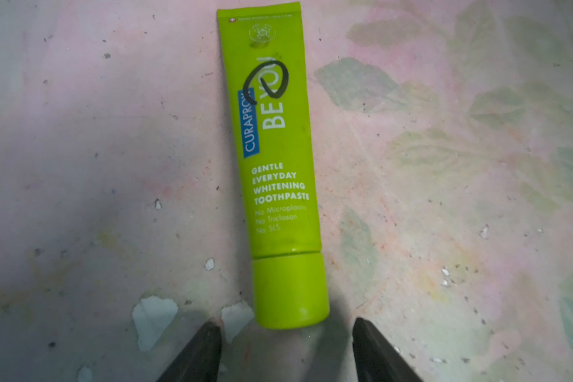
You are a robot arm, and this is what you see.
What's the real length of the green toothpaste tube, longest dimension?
about 13.2cm
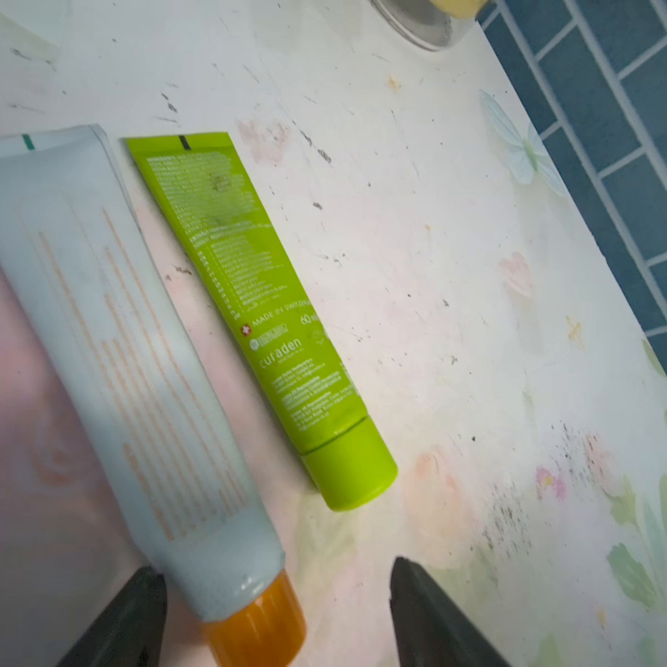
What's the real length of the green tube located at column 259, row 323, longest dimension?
about 15.3cm
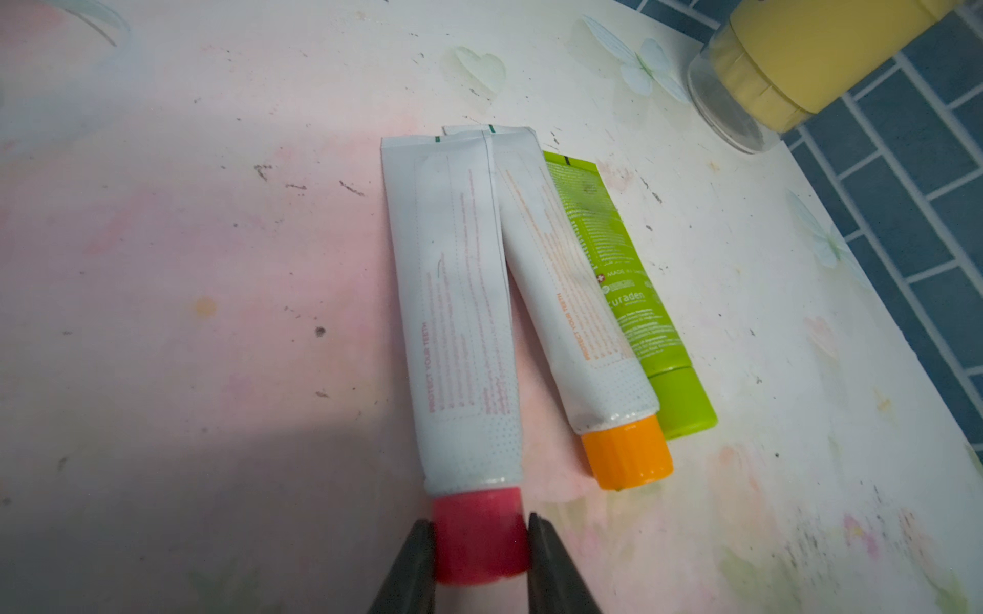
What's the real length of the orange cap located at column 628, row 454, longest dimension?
about 2.7cm
